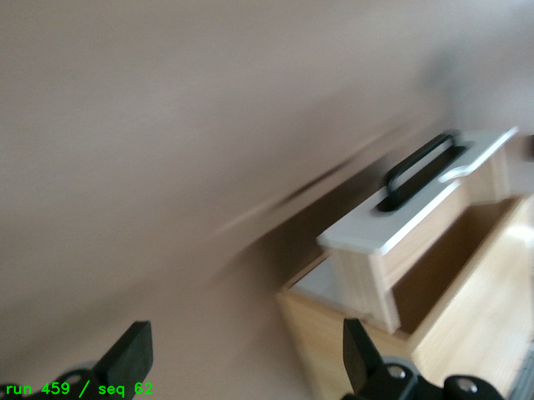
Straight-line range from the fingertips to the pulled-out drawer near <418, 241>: 334 mm.
